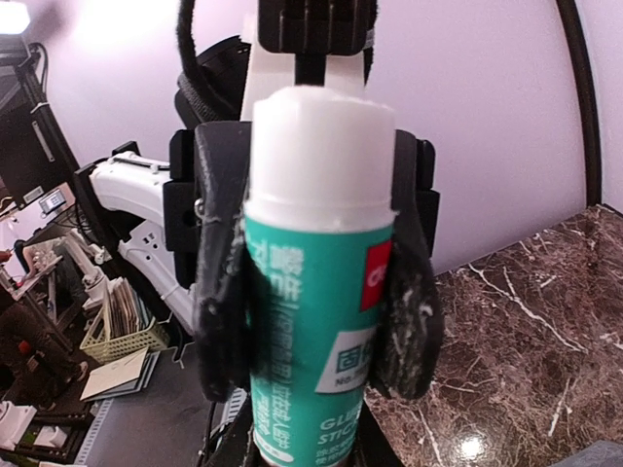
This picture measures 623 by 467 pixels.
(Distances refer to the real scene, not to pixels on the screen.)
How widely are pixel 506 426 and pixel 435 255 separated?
37.0 centimetres

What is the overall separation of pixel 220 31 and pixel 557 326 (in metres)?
0.681

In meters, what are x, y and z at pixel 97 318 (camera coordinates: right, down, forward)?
(-0.603, 0.249, 0.835)

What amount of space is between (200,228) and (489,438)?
1.298ft

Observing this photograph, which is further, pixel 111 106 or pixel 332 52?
pixel 111 106

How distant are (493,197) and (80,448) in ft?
3.258

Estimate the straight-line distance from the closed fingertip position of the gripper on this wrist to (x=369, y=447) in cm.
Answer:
3.2

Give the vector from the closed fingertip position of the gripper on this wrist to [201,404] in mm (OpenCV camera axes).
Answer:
(-182, 255, 437)

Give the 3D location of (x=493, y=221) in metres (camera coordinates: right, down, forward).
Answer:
(0.375, -0.025, 0.584)

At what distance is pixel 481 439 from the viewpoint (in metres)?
0.301

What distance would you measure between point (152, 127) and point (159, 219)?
0.304 m

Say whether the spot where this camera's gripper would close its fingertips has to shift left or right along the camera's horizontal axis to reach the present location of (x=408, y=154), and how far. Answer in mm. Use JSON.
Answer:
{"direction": "right", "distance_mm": 28}

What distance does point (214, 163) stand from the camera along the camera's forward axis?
0.241 ft

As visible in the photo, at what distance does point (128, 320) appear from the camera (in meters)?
0.726

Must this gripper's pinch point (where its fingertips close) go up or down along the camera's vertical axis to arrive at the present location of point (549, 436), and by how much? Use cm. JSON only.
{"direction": "down", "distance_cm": 17.7}

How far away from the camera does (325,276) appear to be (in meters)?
0.044

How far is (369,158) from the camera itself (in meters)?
0.042

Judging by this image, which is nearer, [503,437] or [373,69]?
[503,437]

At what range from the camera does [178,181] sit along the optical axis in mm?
119

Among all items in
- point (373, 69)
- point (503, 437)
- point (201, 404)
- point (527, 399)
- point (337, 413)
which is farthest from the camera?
point (201, 404)

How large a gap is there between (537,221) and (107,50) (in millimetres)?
899

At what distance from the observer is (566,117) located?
0.497m

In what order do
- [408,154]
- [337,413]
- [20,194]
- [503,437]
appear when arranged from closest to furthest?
[337,413] → [408,154] → [503,437] → [20,194]

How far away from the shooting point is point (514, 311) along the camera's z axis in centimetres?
43.6

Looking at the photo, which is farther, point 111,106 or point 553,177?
point 553,177

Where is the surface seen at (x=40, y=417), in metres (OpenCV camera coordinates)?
(-0.690, 0.483, 0.595)

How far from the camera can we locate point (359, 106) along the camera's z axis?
0.129 feet
